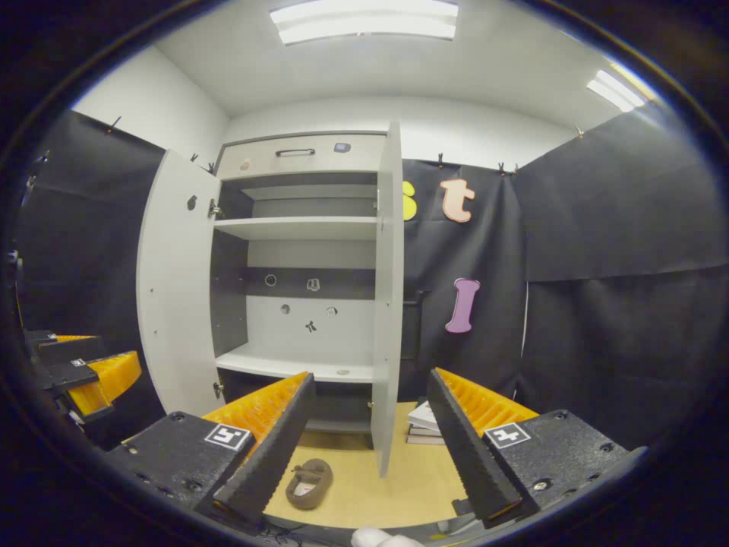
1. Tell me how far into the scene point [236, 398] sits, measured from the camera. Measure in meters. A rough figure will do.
0.64 m
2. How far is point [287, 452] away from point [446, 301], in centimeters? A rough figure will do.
113 cm
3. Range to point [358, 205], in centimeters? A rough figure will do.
88 cm
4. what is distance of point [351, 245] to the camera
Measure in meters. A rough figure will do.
0.88 m
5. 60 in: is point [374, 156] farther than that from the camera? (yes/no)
No
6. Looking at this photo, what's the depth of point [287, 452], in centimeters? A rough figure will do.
8 cm
